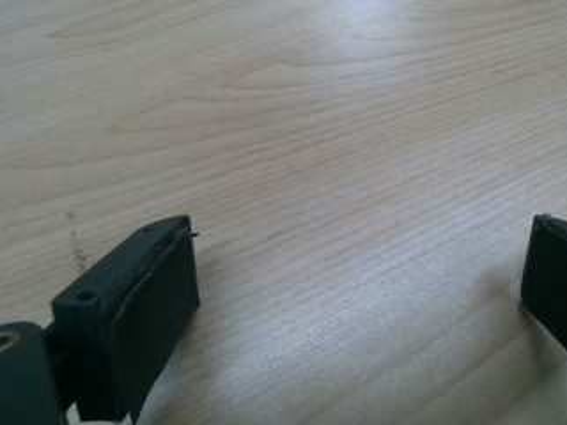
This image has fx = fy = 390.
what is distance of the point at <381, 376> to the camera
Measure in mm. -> 90
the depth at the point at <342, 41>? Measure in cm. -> 14.4
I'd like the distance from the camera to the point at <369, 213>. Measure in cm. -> 11.0
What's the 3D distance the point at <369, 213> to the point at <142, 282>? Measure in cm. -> 6.5
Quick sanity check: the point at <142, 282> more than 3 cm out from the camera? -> Yes.
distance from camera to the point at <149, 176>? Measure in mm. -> 121
